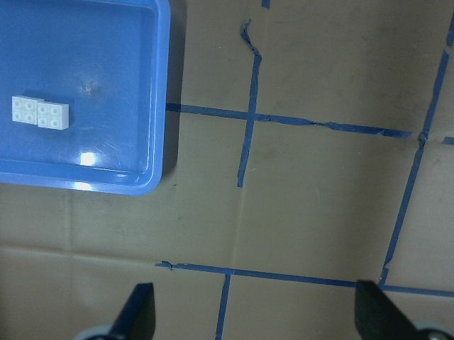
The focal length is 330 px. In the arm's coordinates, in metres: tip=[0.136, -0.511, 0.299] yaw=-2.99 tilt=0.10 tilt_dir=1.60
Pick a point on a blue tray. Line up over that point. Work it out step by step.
Blue tray: at (93, 56)
Spot straight below the gripper: (239, 165)
Gap right in the image ≈ -0.186 m
Gap up in the image ≈ 0.151 m
Image right, in the arm's axes = (cos(yaw), sin(yaw)) = (cos(-2.99), sin(-2.99)) = (-0.989, -0.151)
Image up, in the arm's axes = (-sin(yaw), cos(yaw)) = (0.151, -0.989)
Move = gap right · image right + gap up · image up = -0.186 · (-0.989, -0.151) + 0.151 · (0.151, -0.989) = (0.207, -0.121) m
New position = tip + move = (0.136, -0.511) + (0.207, -0.121) = (0.343, -0.632) m
Length of the move = √(0.207² + (-0.121)²) = 0.240 m
Lined up to begin with (within 0.02 m)? 0.240 ≥ 0.02, so no
